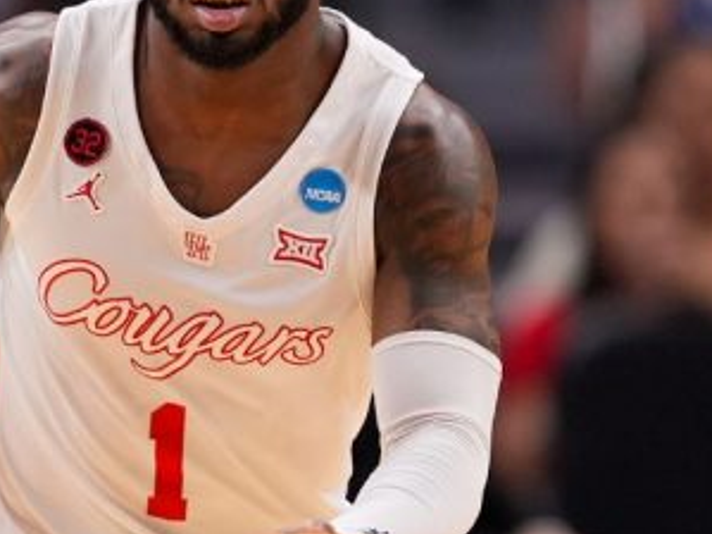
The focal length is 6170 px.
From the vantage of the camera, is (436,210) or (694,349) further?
(694,349)

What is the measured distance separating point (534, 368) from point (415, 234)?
7761mm

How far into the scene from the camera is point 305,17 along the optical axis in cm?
949

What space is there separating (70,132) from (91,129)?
1.4 inches

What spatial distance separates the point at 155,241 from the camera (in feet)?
31.4

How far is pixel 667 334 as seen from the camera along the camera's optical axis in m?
16.3

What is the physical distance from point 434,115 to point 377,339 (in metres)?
0.39

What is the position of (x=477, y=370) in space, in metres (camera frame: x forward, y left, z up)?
(9.35, -0.18, -0.16)

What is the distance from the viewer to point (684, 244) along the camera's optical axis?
57.0 ft

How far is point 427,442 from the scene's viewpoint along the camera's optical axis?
30.3ft

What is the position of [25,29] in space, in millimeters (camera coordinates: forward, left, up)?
(9801, 526, 377)

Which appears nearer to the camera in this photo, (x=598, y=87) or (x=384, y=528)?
(x=384, y=528)

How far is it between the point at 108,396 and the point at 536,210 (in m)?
10.9

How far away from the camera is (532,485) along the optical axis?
55.5 feet

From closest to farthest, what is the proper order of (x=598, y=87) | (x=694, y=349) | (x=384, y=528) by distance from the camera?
(x=384, y=528), (x=694, y=349), (x=598, y=87)

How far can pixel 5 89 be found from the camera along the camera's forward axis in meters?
9.64

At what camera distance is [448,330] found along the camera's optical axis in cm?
930

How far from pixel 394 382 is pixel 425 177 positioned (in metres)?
0.37

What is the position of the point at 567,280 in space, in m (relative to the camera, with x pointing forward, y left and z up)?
(17.92, -0.61, -0.04)

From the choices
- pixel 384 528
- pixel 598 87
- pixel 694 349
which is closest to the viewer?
pixel 384 528

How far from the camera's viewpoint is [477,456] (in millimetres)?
9378

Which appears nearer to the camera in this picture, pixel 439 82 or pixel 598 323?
pixel 598 323

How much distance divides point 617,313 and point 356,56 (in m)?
6.91
